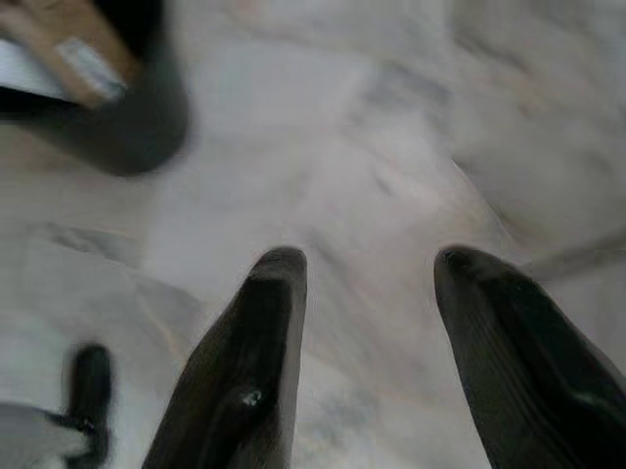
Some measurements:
How far back from the lens is the spot at x=246, y=15?
1) 0.462 m 2) 1.577 m 3) 0.853 m
=> 3
How far from the spot at x=206, y=348 is the spot at x=475, y=105?
1) 0.931 m 2) 0.315 m 3) 0.541 m
=> 1
does the spot at x=556, y=64 sit closer to the lens than the spot at x=138, y=288 does
1) Yes 2) No
=> 2
Using depth, how far is the spot at x=324, y=233 from the spot at x=366, y=55?
1) 0.271 m 2) 0.405 m
=> 2
Compute the depth of the spot at x=324, y=233 in camera coordinates.
1) 1.464 m 2) 2.791 m 3) 0.403 m 4) 0.768 m
=> 4
How far into the scene is the spot at x=366, y=55, counting from the camera?
1) 1.512 m 2) 2.670 m 3) 0.857 m 4) 4.715 m
=> 3
i need the depth for the spot at x=206, y=348
1) 0.021 m 2) 0.012 m 3) 0.060 m 4) 0.035 m
=> 3
